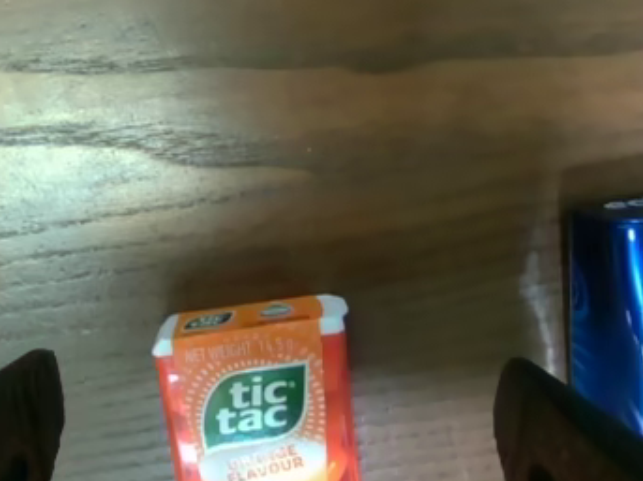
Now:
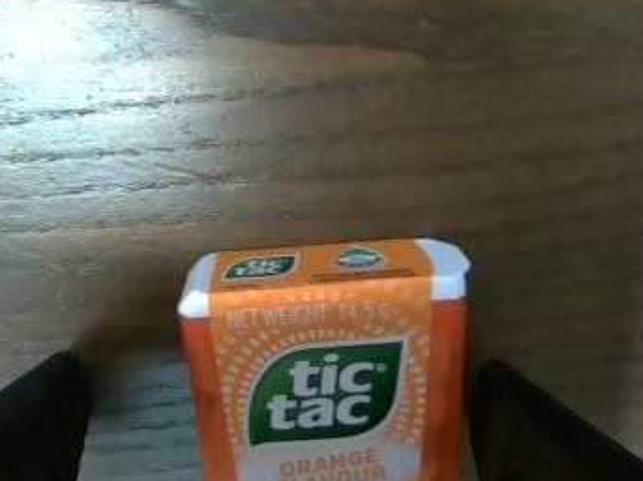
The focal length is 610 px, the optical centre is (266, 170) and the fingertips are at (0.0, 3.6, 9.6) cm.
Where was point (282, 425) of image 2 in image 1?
[227, 431]
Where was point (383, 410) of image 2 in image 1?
[296, 415]
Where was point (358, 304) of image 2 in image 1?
[272, 340]
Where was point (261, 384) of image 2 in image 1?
[211, 402]
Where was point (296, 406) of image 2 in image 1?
[236, 416]
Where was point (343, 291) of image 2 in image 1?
[261, 331]
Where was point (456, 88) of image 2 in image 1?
[334, 190]
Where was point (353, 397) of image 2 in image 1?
[274, 407]
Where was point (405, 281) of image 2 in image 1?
[302, 323]
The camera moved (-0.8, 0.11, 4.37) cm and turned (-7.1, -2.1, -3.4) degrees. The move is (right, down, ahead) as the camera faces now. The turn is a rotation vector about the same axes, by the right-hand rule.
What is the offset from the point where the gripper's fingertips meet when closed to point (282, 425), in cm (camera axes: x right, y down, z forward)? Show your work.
Same point in image 1: (227, 431)
Lens distortion: small
With the camera's turn undone = (227, 431) rotated by (7.1, 2.1, 3.4) degrees = (238, 343)
Disparity in y = 343 - 425 = -82 px
Pixels from centre = 343 - 170 = 173 px
Depth = (focal length * move down - pixels from centre * move ahead) / disparity = (610 * 0.11 - 173 * 4.37) / (-82) = (67.1 - 756.01) / (-82) = -688.91 / (-82) = 8.4 cm
Right of the camera = (x - centre x) * depth / focal length = (282 - 266) * 8.4 / 610 = 0.2 cm
Down from the camera = (y - centre y) * depth / focal length = (425 - 170) * 8.4 / 610 = 3.5 cm
From the fingertips = (right, down, depth) - fingertips = (0.2, 3.5, 8.4) - (0.0, 3.6, 9.6) = (0.2, -0.1, -1.2) cm
Would the fingertips close on that exact spot? yes
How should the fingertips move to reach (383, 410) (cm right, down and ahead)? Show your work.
Same point in image 1: (296, 415)
Lens distortion: small
With the camera's turn undone = (296, 415) rotated by (7.1, 2.1, 3.4) degrees = (305, 333)
Disparity in x = 305 - 383 = -78 px
Pixels from centre = 305 - 266 = 39 px
Depth = (focal length * move right - pixels from centre * move ahead) / disparity = (610 * (-0.8) - 39 * 4.37) / (-78) = (-488 - 170.43) / (-78) = -658.43 / (-78) = 8.4 cm
Right of the camera = (x - centre x) * depth / focal length = (383 - 266) * 8.4 / 610 = 1.6 cm
Down from the camera = (y - centre y) * depth / focal length = (410 - 170) * 8.4 / 610 = 3.3 cm
From the fingertips = (right, down, depth) - fingertips = (1.6, 3.3, 8.4) - (0.0, 3.6, 9.6) = (1.6, -0.3, -1.2) cm
Would the fingertips close on that exact spot? yes
